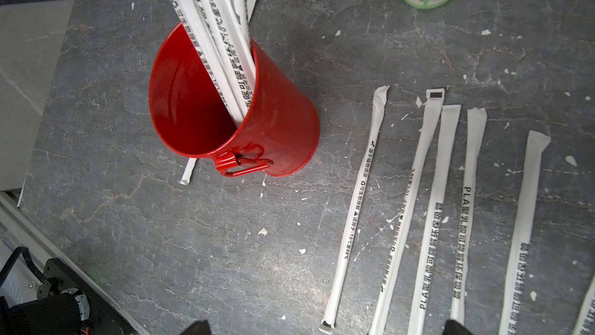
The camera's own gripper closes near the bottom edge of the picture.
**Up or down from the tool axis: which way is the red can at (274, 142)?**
up

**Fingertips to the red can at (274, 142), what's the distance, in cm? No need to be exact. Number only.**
13

